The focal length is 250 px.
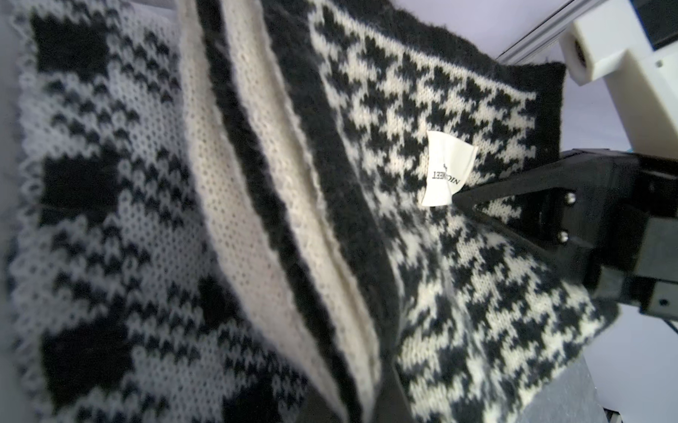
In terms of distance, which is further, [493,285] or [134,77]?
[493,285]

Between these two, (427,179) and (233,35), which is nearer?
(233,35)

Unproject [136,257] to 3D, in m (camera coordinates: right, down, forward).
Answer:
(-0.076, 0.016, 0.096)

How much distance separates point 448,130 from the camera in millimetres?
158

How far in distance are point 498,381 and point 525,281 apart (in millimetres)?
58

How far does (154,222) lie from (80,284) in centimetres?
2.7

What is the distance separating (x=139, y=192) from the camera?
0.324ft

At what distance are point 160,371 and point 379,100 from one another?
15.0 centimetres

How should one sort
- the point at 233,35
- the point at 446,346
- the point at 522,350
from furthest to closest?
the point at 522,350, the point at 446,346, the point at 233,35

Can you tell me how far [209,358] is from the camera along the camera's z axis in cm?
10.3

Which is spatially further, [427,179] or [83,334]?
[427,179]

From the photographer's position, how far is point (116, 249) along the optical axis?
0.306ft

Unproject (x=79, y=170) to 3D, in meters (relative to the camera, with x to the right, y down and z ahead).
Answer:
(-0.091, -0.014, 0.090)

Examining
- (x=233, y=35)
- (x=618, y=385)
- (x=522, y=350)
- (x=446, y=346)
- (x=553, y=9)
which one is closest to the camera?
(x=233, y=35)

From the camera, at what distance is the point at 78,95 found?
3.63 inches

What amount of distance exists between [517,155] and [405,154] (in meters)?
0.085

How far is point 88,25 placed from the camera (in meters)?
0.097

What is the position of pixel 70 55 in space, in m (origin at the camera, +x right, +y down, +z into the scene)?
(-0.099, -0.054, 0.093)

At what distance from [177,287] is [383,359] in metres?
0.082

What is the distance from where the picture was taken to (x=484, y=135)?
0.539 ft

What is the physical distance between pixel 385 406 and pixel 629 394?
29.30 inches

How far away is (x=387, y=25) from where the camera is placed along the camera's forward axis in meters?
0.140

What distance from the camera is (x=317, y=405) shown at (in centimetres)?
6.4
